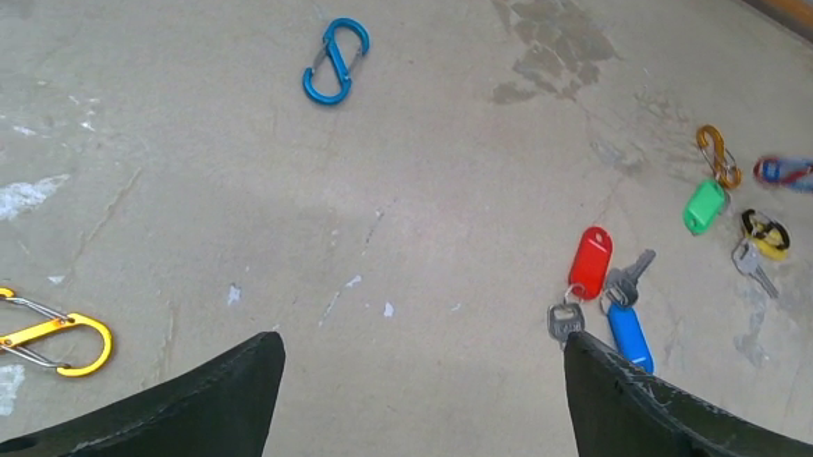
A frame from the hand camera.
### Towing the orange S-clip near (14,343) and the red-tagged key near (595,248) away from the lens together, is the red-tagged key near (595,248) the trailing one?
No

### Does nudging the red-tagged key near (595,248) toward the left edge of the picture mean closing in on the orange S-clip sideways?
Yes

### A helper must lay a rope straight from the camera to one object. Which requires the longest rope, the orange S-clip or the silver key near (746,257)?
The silver key

### A mislabeled point sits on the silver key near (746,257) although it was supposed to mark the orange S-clip. Is the mistake an offset to the right or left?
Right

### Which way should the silver key near (746,257) slide to get farther from the centre of the photo, right or left?
Right

### Working up from the photo's lower edge, would the orange S-clip be met sooner than the silver key near (746,257)?
Yes

